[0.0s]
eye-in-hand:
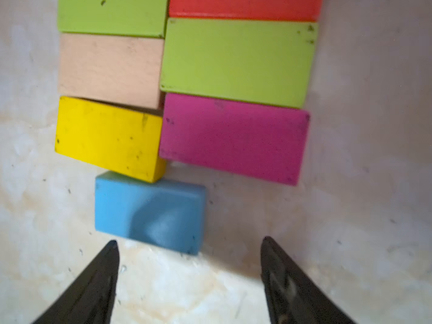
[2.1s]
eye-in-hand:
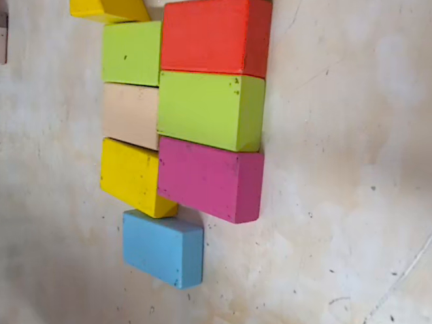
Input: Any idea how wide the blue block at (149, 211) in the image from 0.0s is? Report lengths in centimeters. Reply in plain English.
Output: Around 2.9 centimeters across.
